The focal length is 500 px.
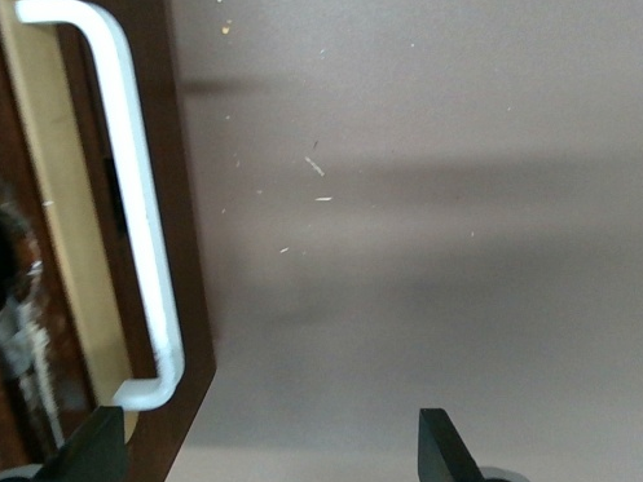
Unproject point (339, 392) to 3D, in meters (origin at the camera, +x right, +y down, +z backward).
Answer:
(0.014, 0.118, -0.394)

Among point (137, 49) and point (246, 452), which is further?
point (246, 452)

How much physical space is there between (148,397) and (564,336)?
289 mm

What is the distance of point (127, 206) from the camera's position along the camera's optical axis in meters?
0.188

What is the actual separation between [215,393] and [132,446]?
0.162 metres

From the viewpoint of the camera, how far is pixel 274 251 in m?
0.357

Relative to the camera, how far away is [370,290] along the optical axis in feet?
1.187

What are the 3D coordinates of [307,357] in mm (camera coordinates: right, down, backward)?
(-11, 89, -386)

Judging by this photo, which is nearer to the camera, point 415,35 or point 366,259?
point 415,35

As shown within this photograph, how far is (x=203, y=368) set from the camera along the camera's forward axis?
367mm

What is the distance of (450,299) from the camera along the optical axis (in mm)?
359

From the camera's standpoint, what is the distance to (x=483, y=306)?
14.15 inches

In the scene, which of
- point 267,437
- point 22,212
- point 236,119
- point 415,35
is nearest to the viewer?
point 22,212

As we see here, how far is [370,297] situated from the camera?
1.193 feet

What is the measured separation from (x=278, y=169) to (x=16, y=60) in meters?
0.189

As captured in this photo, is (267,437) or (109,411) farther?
(267,437)

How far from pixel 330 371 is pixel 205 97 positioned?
22.1 centimetres

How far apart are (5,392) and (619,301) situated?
361 millimetres

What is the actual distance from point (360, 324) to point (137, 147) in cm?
23.3

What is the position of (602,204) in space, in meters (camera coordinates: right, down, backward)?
(0.181, -0.023, -0.327)

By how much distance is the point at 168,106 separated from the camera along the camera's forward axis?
0.306m

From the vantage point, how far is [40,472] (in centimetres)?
11.5

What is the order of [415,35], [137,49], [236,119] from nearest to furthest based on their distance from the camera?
[137,49]
[415,35]
[236,119]
